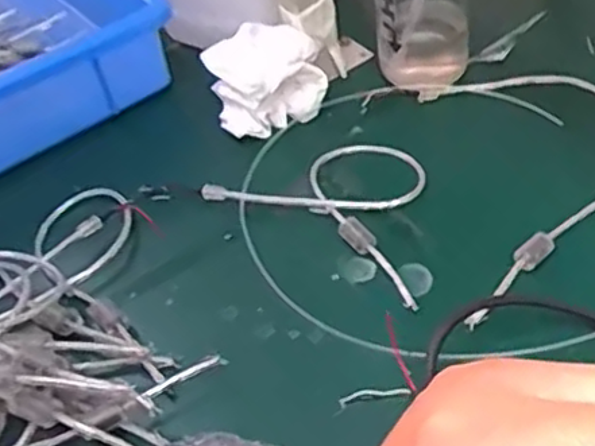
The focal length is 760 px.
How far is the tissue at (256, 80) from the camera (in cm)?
59.6
